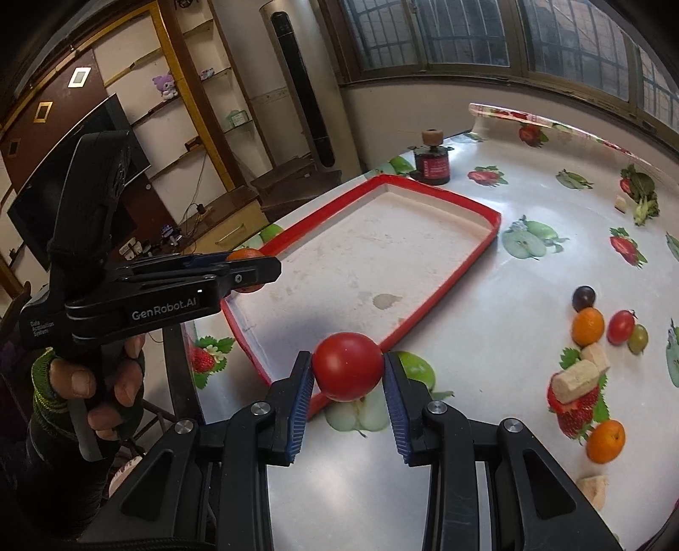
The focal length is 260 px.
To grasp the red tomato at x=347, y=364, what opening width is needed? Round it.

That'd be about 3 centimetres.

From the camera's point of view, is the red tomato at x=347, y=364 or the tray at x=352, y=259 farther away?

The tray, I'd say.

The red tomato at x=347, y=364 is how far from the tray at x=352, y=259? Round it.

Estimated: 21 centimetres.

